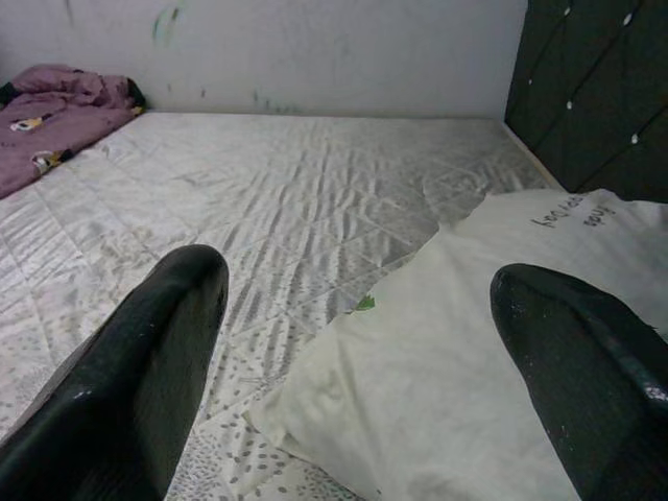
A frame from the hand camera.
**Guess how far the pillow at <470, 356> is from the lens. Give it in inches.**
14.5 in

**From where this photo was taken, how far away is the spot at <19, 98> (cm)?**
142.3 cm

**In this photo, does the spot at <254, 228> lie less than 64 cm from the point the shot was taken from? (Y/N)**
N

